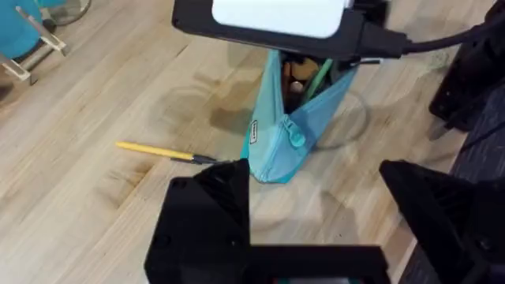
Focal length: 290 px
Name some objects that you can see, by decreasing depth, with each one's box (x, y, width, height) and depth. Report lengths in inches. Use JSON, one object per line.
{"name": "green pen", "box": [303, 59, 30, 45], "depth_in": 16.3}
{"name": "yellow pen", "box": [116, 141, 103, 23], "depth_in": 16.0}
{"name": "light blue pencil case", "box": [241, 50, 115, 133], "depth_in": 13.1}

